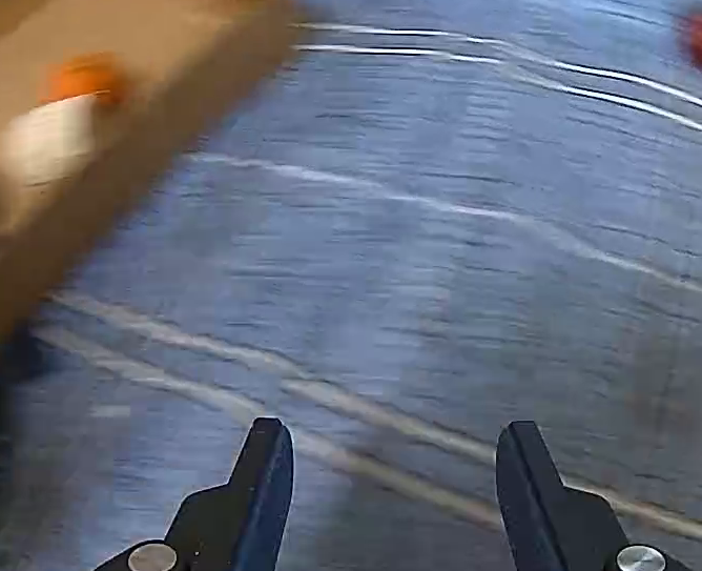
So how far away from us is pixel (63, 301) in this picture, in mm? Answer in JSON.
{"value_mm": 210}
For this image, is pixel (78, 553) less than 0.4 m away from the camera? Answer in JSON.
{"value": true}
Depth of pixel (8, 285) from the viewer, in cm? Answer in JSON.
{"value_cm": 19.0}
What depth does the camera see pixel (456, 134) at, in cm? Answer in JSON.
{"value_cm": 22.0}
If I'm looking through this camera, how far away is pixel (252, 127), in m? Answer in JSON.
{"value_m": 0.240}
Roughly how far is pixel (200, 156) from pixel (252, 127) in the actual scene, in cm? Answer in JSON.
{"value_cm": 2.3}
